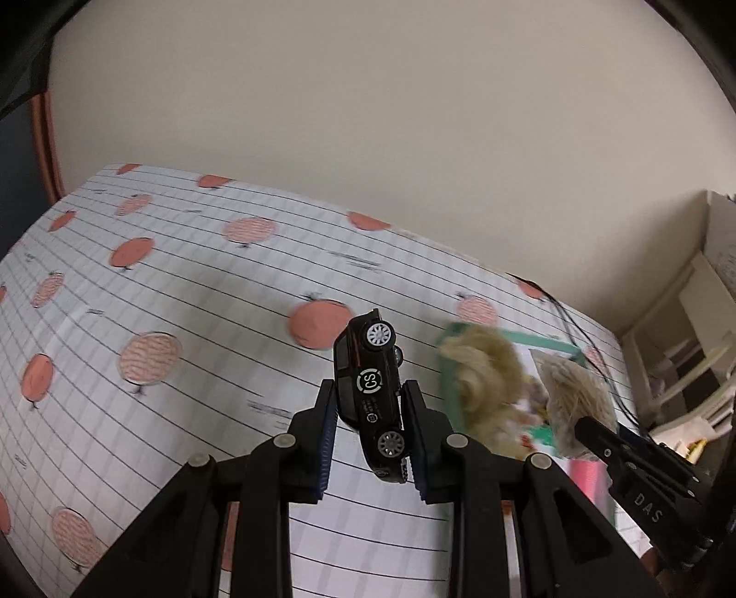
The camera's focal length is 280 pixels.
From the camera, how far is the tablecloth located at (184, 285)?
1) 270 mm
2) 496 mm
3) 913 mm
1)
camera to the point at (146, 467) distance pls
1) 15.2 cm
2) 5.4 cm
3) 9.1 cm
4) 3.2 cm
1)
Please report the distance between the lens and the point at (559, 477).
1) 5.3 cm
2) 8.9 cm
1)
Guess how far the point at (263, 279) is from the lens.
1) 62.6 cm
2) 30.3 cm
2)
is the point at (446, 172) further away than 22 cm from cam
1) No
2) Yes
2)
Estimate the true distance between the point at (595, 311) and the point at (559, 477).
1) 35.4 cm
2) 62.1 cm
2)
